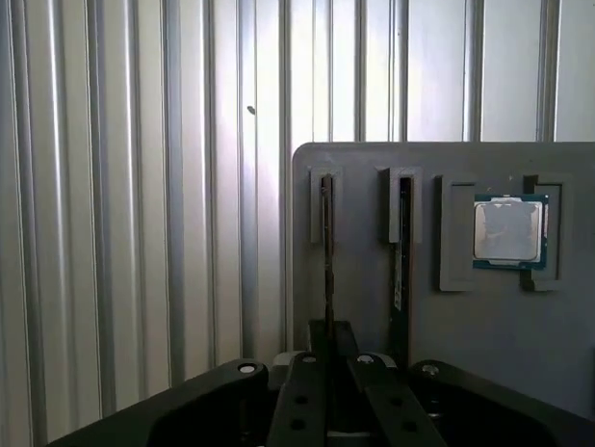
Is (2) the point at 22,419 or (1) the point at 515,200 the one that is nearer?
(1) the point at 515,200

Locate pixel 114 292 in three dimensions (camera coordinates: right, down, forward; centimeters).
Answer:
(-10.0, 3.8, 20.7)

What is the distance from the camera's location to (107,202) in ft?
0.673

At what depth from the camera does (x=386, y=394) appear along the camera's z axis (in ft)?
0.313

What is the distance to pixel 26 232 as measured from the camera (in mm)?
206

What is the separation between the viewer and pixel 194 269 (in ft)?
0.676

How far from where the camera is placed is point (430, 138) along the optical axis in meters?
0.199

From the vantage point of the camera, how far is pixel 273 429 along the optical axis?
8.2cm

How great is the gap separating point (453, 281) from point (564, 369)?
0.266 feet

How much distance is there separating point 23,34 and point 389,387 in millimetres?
244

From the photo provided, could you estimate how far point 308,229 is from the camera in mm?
196

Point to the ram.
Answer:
(326, 233)

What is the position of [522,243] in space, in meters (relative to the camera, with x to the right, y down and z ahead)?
(0.111, 0.010, 0.185)

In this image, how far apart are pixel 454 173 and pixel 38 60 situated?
0.224 meters

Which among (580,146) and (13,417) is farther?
(13,417)

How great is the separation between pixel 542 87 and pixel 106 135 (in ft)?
0.761

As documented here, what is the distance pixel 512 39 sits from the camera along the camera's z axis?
196 millimetres

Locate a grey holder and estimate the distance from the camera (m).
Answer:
(368, 282), 0.196 m

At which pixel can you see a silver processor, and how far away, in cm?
(511,231), 18.5 cm
